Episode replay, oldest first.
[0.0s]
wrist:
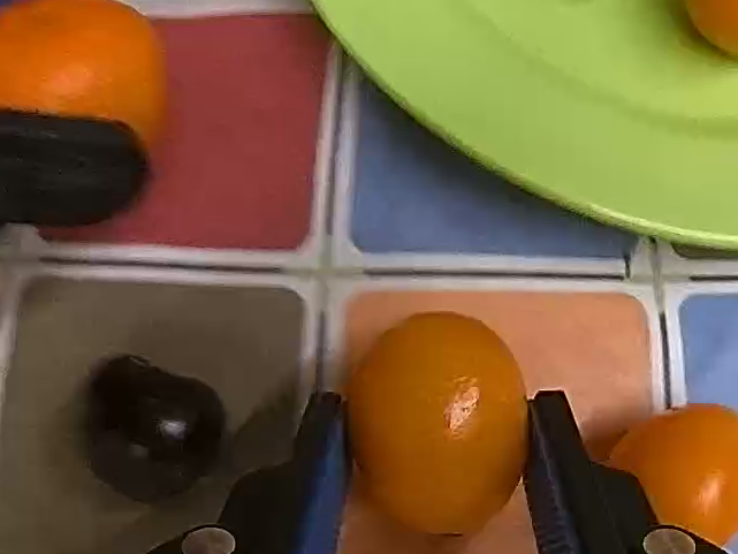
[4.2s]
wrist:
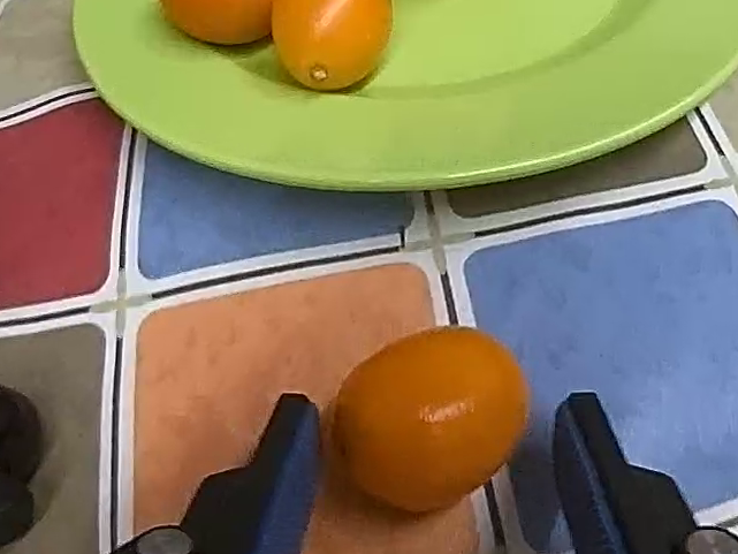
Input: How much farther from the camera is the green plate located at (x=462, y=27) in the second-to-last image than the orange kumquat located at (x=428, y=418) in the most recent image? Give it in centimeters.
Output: 6.1 cm.
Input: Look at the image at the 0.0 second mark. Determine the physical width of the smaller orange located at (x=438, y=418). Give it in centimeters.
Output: 2.9 cm.
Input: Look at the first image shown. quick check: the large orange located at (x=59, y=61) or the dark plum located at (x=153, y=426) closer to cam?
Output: The large orange.
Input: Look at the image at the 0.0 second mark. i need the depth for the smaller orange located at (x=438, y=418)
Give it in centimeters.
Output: 10.9 cm.
